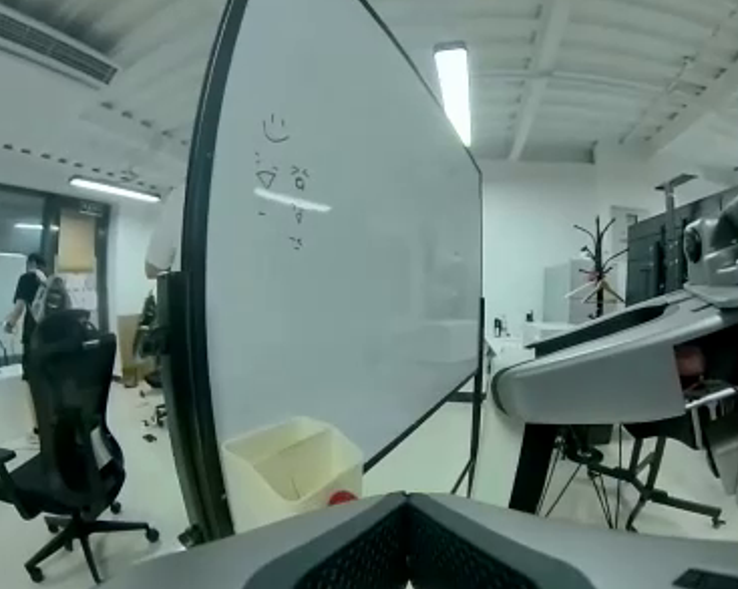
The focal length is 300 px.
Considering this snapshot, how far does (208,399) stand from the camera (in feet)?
0.877

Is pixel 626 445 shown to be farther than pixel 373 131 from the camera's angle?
Yes

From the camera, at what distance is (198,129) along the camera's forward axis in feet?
0.875

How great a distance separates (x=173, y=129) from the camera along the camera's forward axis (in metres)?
2.956

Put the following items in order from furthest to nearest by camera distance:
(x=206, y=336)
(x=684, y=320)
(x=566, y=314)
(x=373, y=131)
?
(x=566, y=314) → (x=373, y=131) → (x=206, y=336) → (x=684, y=320)

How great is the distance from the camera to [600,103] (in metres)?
2.174

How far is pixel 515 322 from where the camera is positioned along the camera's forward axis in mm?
3134

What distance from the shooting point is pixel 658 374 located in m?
0.071

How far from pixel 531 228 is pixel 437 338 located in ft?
9.835

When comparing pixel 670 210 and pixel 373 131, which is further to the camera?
pixel 670 210

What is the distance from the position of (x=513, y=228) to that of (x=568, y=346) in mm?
3514

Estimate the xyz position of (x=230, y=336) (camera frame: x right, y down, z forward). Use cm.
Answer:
(-14.0, 4.0, 29.4)

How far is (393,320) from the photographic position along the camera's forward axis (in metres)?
0.590

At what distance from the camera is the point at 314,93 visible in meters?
0.398

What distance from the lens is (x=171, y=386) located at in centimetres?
23.6

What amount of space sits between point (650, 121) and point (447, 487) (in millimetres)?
3848

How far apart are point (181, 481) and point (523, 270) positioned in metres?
3.512

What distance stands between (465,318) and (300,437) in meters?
0.865

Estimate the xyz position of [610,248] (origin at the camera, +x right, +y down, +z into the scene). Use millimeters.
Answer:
(2617, -595, 2746)

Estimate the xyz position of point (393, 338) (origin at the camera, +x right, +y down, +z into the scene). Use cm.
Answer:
(4.6, 8.6, 58.8)

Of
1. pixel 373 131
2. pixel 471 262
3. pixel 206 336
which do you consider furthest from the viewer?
pixel 471 262

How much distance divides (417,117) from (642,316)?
73.4 centimetres

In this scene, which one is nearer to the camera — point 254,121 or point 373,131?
point 254,121
